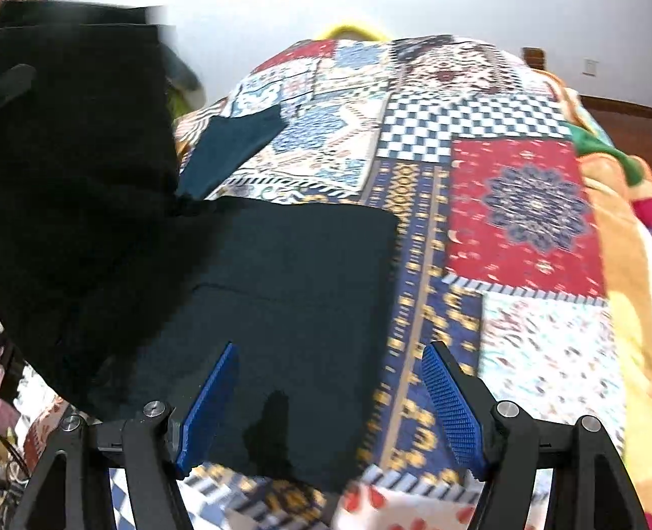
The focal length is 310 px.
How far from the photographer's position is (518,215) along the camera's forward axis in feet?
0.851

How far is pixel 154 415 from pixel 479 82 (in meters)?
0.523

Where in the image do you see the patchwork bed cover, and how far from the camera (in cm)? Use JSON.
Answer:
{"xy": [525, 207], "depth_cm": 26.1}

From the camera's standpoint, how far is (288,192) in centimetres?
31.6

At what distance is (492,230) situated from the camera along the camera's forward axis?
0.260 metres

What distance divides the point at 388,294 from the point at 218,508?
16.9cm

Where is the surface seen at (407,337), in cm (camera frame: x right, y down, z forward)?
(5.3, 4.7, 19.2)

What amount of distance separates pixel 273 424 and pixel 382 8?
1.558m

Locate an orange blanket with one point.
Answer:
(641,288)

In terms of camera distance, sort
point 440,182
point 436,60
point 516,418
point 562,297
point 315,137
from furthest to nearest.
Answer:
point 436,60 > point 315,137 > point 440,182 > point 562,297 > point 516,418

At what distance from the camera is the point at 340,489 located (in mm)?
122

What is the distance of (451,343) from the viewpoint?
19.5 cm

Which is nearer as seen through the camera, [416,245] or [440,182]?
[416,245]

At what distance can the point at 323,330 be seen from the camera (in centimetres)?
18.4

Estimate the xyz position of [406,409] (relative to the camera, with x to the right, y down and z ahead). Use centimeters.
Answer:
(4.6, 8.2, 15.9)

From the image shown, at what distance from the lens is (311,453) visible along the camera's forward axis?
13.4 centimetres

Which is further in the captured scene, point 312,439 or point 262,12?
point 262,12

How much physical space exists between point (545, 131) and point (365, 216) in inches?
10.86

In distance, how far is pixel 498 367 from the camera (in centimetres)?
18.1
